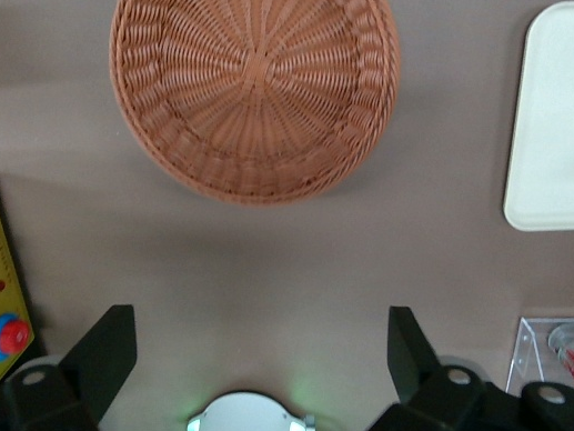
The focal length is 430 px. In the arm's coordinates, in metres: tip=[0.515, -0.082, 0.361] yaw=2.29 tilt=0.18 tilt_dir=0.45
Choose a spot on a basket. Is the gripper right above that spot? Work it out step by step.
Basket: at (254, 57)
Spot straight below the gripper: (299, 118)
Gap right in the picture ≈ -0.048 m
Gap up in the picture ≈ 0.068 m
Picture right, in the arm's axes = (cos(yaw), sin(yaw)) = (cos(2.29), sin(2.29)) = (-0.659, 0.752)
Picture up, in the arm's axes = (-sin(yaw), cos(yaw)) = (-0.752, -0.659)
Move = gap right × picture right + gap up × picture up = -0.048 × (-0.659, 0.752) + 0.068 × (-0.752, -0.659) = (-0.020, -0.081) m
Target = tip + move = (0.515, -0.082) + (-0.020, -0.081) = (0.495, -0.163) m
Length of the move = √((-0.020)² + (-0.081)²) = 0.083 m
Lined up (within 0.02 m)? 0.083 ≥ 0.02, so no
